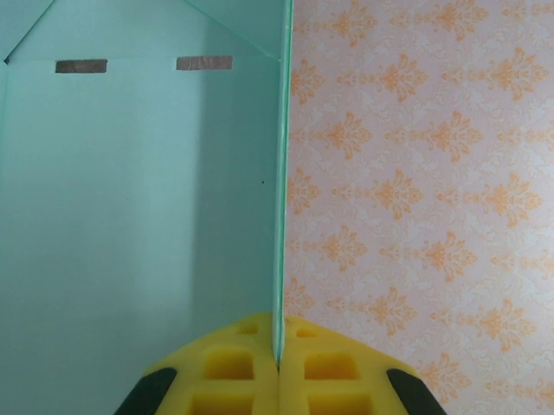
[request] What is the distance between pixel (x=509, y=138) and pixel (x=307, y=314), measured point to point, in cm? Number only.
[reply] 31.7
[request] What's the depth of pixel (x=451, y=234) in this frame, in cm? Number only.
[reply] 39.6
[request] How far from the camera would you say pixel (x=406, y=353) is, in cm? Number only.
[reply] 40.7
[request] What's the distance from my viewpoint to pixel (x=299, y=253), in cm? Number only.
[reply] 44.1
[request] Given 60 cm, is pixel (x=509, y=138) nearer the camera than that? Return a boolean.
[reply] True
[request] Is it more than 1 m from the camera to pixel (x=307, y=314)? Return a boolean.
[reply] False
